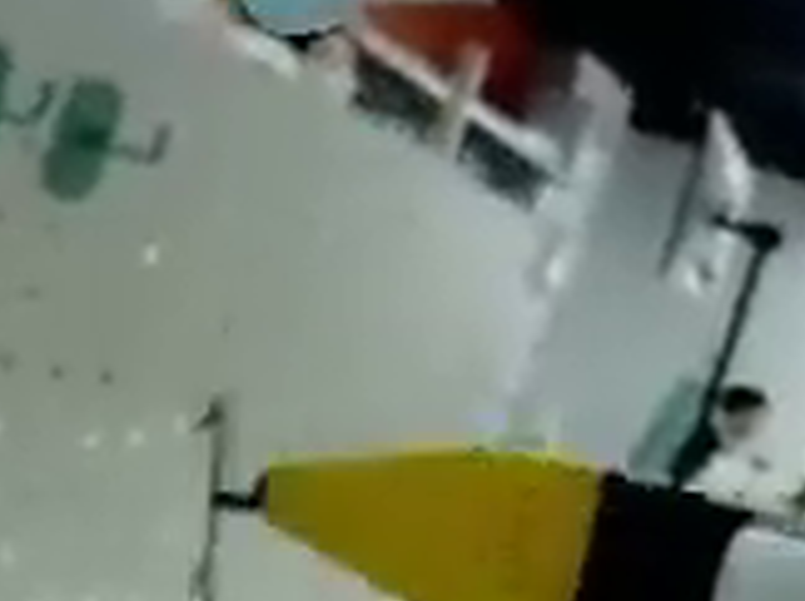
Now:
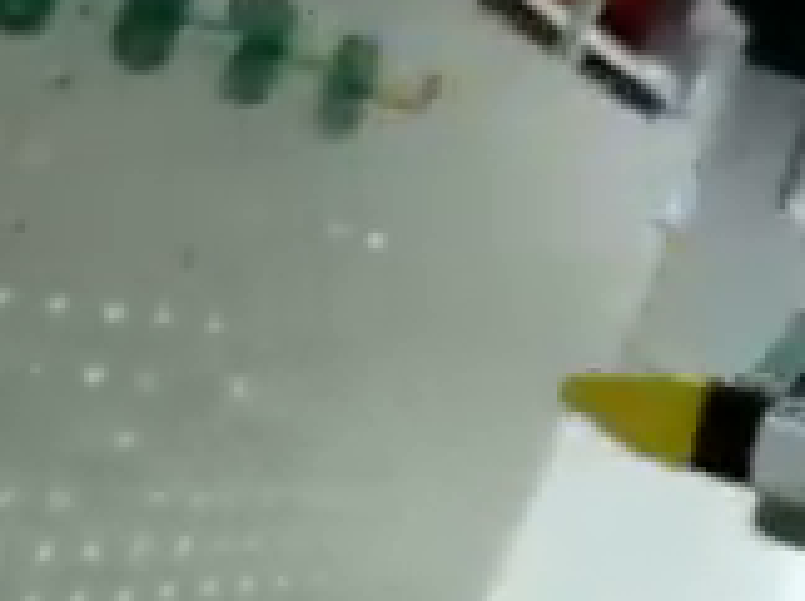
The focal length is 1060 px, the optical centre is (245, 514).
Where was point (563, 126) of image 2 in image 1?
[420, 207]
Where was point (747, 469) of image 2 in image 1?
moved
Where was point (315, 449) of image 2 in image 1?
[163, 553]
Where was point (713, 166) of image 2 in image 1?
[593, 237]
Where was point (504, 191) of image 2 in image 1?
[357, 277]
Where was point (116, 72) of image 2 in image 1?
out of view
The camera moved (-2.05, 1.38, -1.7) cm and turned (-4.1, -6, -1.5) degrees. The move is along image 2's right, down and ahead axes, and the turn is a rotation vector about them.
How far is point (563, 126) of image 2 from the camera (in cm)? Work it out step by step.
In image 1: (420, 207)
Lens distortion: too large to triangulate
Depth ≈ 51.1 cm
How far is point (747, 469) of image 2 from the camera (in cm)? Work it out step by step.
In image 1: it moved, so can't triangulate
Depth ≈ 30.6 cm
